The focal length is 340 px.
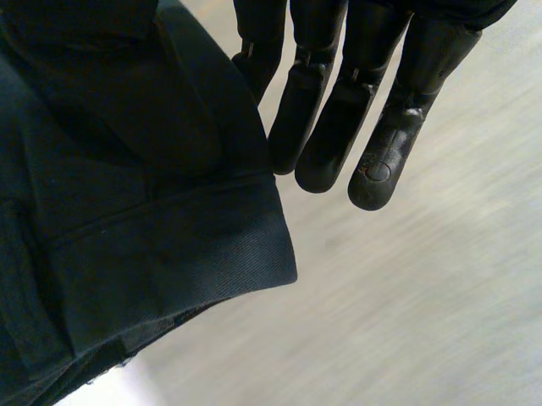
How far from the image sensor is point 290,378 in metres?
0.504

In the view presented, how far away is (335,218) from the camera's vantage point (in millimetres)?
542

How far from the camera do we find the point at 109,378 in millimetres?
461

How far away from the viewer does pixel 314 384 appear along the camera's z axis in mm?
497

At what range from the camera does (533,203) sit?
0.506 m

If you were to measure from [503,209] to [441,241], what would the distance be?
4.23 inches

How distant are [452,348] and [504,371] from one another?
7.1cm

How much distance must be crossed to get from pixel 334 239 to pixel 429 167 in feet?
0.638

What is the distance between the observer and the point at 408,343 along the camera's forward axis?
491mm

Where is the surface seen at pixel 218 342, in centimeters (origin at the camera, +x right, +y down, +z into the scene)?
(-7.9, 22.7, 52.8)

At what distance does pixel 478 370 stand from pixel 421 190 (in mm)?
272

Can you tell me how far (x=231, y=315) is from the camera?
53.3 cm

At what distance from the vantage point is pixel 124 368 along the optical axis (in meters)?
0.498

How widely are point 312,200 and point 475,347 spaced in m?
0.320

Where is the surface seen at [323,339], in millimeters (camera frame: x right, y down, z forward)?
(85, 213, 508)

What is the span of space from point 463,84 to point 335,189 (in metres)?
0.279

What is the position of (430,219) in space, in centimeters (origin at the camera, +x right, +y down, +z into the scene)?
(25.5, 3.0, 52.2)

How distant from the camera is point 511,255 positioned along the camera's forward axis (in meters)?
0.495
